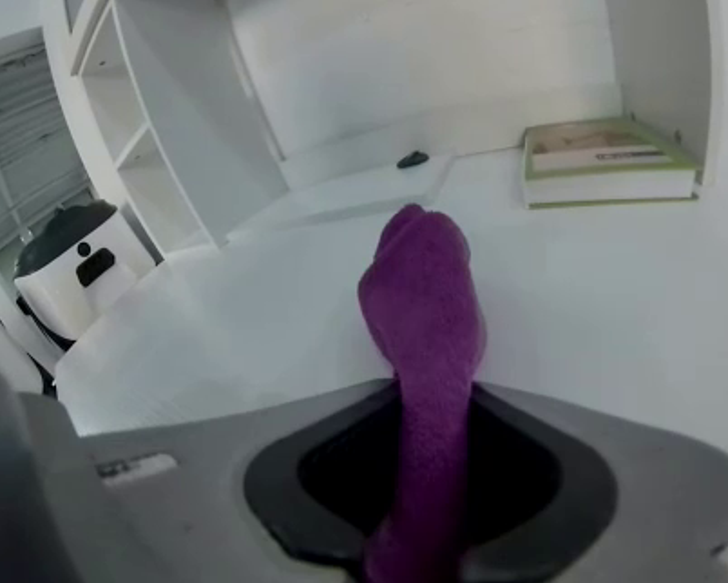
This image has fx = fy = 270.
Question: The surface at [444, 267] is how far from the tabletop near [689, 321]?
Answer: About 13 centimetres

Question: Which object lies further away from the lens, the surface at [305, 8] or the tabletop near [689, 321]?
Answer: The surface at [305, 8]

Question: Report the depth value at the cloth near [421, 296].
Answer: About 10 centimetres

Question: How far does the camera sit from the surface at [364, 172]?
Answer: About 48 centimetres

Question: Can you measure the cloth near [421, 296] to the surface at [613, 261]?
Answer: About 14 centimetres

Question: What is the true 3D distance from the surface at [364, 172] to the surface at [243, 402]?
Answer: About 43 centimetres

Question: How far does the camera sit from the surface at [613, 261]?
Answer: About 13 centimetres

